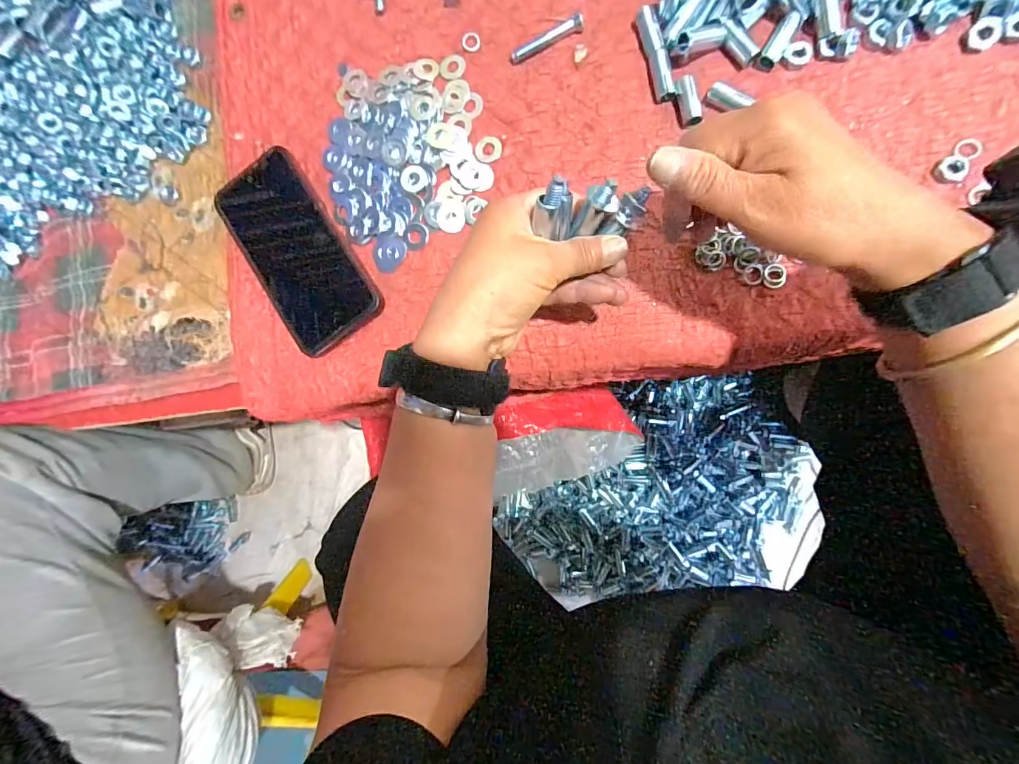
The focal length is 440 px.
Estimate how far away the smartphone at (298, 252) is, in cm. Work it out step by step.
Opposite edges: (240, 171), (347, 337)
True size parallel to the image plane ≈ 16.2 cm
Size in the image = √((347 − 240)² + (337 − 171)²) = 197 px
Distance = focal length × true size ÷ size in the image = 440 × 16.2 ÷ 197 = 36.2 cm
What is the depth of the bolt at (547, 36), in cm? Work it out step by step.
Opposite edges: (510, 62), (583, 18)
True size parallel to the image plane ≈ 6.5 cm
Size in the image = √((583 − 510)² + (62 − 18)²) = 85 px
Distance = focal length × true size ÷ size in the image = 440 × 6.5 ÷ 85 = 33.6 cm
